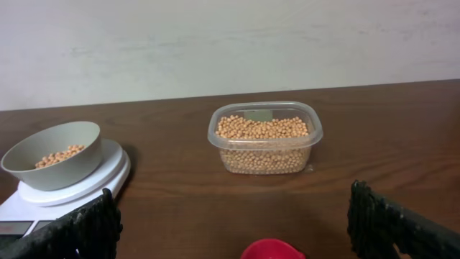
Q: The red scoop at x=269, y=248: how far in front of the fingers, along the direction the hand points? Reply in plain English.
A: In the gripper's forward direction, the gap from the tips to the red scoop at x=269, y=248 measures 8.0 cm.
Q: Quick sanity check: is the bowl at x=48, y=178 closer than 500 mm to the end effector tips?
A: Yes.
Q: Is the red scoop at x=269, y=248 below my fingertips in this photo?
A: Yes.
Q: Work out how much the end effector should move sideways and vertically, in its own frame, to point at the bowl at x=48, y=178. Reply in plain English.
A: The in-plane displacement from the gripper axis to the bowl at x=48, y=178 amounts to 22.2 cm to the left and 10.4 cm down.
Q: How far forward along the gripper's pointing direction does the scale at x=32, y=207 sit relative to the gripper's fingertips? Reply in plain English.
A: Moving straight along its axis, the tool tip reaches the level of the scale at x=32, y=207 after 16.2 cm.
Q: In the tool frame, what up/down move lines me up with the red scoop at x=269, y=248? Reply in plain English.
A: For the arm to point straight at the red scoop at x=269, y=248, its up/down shift in the gripper frame is 12.2 cm down.
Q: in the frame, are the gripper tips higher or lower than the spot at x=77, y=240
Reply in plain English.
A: In the frame, the gripper tips appear higher than the spot at x=77, y=240.
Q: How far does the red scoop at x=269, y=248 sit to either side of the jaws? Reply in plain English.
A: With respect to the gripper tips, the lateral displacement of the red scoop at x=269, y=248 is 3.8 cm to the right.
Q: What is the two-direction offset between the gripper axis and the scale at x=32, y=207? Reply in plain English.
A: Aligning the claw with the scale at x=32, y=207 in the gripper frame takes 26.0 cm to the left and 15.2 cm down.
